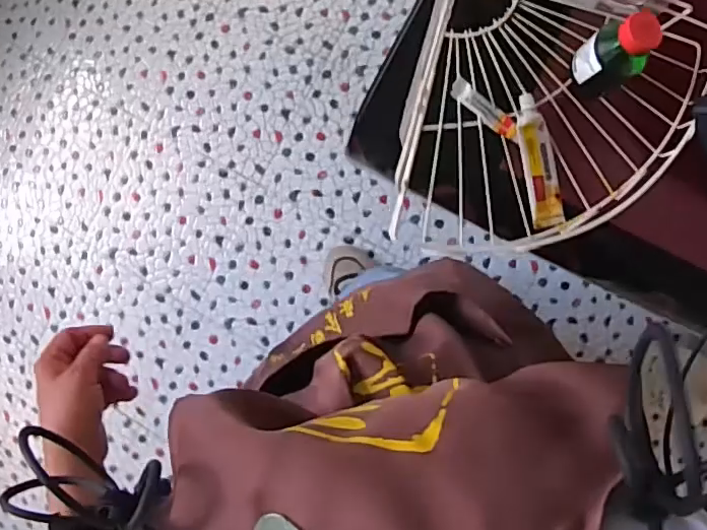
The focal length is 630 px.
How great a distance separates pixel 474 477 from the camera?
8.83 inches

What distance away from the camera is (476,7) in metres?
0.469

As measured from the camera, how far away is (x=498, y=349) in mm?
439

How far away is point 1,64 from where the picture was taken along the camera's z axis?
4.096ft
